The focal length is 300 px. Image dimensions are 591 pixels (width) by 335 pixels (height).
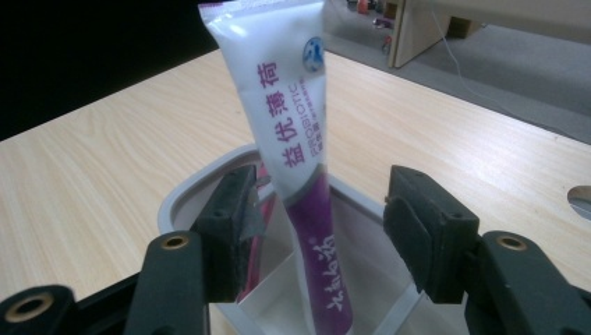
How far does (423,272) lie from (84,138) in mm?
420

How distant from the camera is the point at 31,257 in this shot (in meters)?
0.261

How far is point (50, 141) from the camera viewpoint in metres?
0.373

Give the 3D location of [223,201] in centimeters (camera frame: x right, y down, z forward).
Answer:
(-1.9, 0.9, 8.0)

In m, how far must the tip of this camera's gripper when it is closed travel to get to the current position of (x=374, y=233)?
0.054

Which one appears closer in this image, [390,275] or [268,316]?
[390,275]

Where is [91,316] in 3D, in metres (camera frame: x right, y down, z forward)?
(-0.042, 0.031, 0.062)

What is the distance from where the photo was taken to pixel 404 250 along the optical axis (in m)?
0.088

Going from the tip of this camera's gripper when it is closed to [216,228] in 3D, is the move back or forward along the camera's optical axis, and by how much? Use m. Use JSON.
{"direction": "back", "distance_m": 0.041}

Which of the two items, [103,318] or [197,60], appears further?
[197,60]

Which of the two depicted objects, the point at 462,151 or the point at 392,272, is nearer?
the point at 392,272

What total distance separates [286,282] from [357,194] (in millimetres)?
116

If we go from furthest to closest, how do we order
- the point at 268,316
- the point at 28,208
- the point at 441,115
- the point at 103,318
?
the point at 441,115, the point at 28,208, the point at 268,316, the point at 103,318

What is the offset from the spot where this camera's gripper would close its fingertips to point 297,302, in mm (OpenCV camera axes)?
(-7, 91, 107)

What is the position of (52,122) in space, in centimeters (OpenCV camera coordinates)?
(-32.5, -6.0, 40.2)

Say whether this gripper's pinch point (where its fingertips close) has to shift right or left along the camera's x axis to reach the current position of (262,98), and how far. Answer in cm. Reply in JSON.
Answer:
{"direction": "left", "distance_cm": 1.7}

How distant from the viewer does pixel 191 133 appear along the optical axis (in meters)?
0.367

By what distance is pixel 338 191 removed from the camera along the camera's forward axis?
0.494 feet

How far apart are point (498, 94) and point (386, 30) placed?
3.194ft

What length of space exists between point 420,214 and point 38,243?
0.330 m

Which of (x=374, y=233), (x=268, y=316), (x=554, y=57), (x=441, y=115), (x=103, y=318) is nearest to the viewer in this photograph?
(x=103, y=318)

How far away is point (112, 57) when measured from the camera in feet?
1.635

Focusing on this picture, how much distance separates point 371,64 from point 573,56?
1118mm

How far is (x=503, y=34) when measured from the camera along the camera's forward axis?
195.5 cm

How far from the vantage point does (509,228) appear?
254 millimetres

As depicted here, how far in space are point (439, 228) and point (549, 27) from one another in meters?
1.591

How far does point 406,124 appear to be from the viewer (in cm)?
35.5
